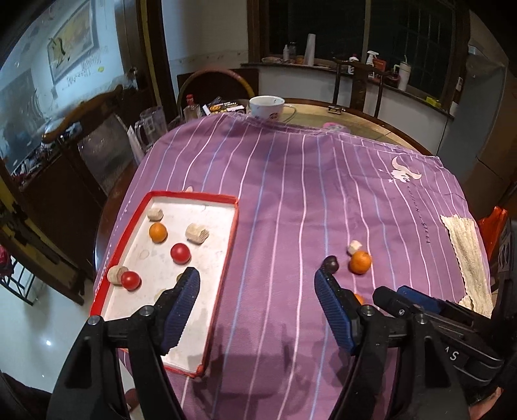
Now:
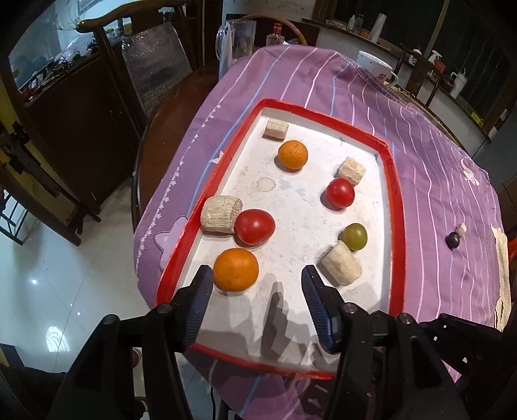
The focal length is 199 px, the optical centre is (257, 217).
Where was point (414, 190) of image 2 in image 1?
[275, 228]
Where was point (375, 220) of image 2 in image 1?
[214, 266]
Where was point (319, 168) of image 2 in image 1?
[178, 236]
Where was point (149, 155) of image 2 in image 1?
[99, 239]
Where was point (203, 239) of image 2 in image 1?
[114, 288]
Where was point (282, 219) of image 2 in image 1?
[148, 274]
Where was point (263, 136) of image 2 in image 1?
[149, 220]
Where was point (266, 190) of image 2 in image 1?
[144, 257]
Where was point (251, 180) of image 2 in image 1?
[137, 253]
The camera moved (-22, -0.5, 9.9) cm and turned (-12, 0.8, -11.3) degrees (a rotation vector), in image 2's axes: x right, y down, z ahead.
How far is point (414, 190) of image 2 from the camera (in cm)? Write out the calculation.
Same point in image 1: (275, 228)
Lens distortion: too large to triangulate
Depth ≈ 23.9 cm
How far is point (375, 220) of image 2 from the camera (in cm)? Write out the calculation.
Same point in image 1: (214, 266)
Lens distortion: too large to triangulate
Depth ≈ 20.8 cm
